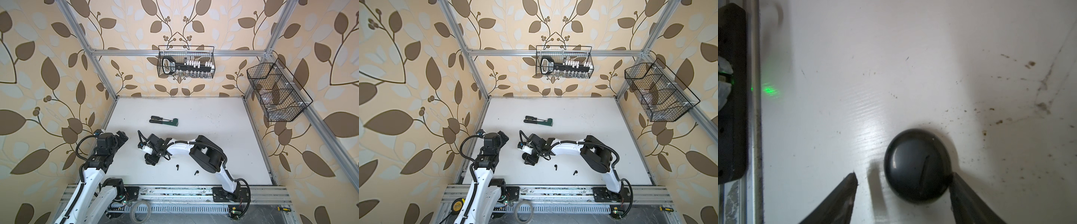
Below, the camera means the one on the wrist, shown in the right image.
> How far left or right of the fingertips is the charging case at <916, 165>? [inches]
0.4 inches right
